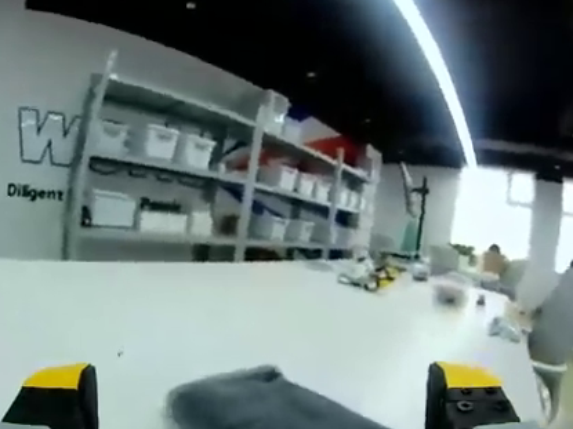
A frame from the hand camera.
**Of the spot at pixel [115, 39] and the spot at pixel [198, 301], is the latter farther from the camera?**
no

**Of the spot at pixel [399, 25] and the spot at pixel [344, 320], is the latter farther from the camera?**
no

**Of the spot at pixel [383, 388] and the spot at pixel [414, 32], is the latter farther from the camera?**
yes

